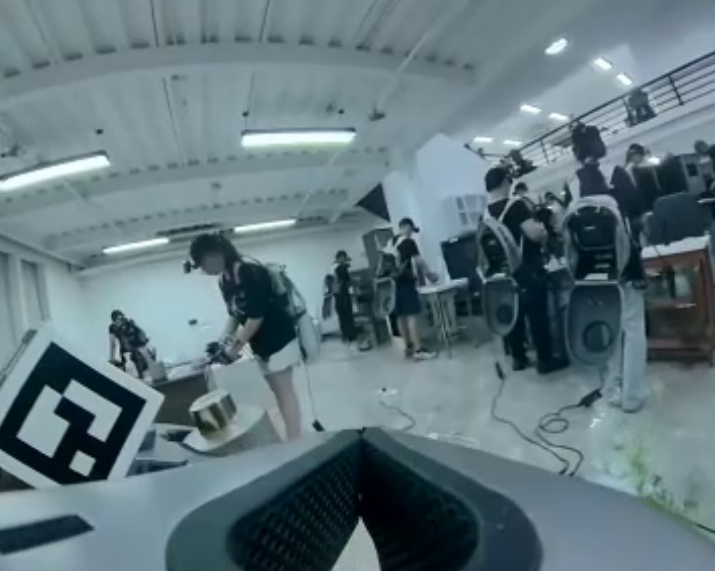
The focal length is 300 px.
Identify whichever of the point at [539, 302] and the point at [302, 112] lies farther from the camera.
the point at [302, 112]
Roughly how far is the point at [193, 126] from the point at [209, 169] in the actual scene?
~2.7 feet
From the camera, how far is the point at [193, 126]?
~8.5 feet
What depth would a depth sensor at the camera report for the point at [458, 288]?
~11.3 feet
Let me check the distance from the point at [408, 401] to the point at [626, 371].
~5.0 feet
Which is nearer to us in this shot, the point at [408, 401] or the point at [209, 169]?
the point at [408, 401]
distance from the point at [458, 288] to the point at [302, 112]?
~8.5 feet
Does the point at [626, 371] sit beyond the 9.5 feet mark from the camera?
no
